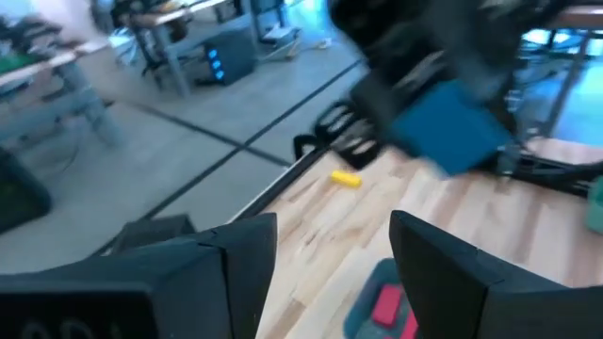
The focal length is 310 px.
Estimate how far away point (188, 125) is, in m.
2.96
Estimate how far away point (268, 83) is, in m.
3.48
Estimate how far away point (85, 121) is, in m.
3.29
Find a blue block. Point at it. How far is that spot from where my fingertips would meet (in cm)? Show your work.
Where the fingertips would meet: pixel (332, 226), depth ~ 11.0 cm
Blue block: pixel (448, 127), depth ~ 13.7 cm
Forward = object depth - fingertip depth = 13.7 - 11.0 = 2.7 cm
Right of the fingertips ~ 5.5 cm
Down from the fingertips ~ -3.9 cm
Straight-line distance = sqrt(forward**2 + right**2 + down**2) = sqrt(2.7**2 + 5.5**2 + (-3.9)**2) = 7.3 cm
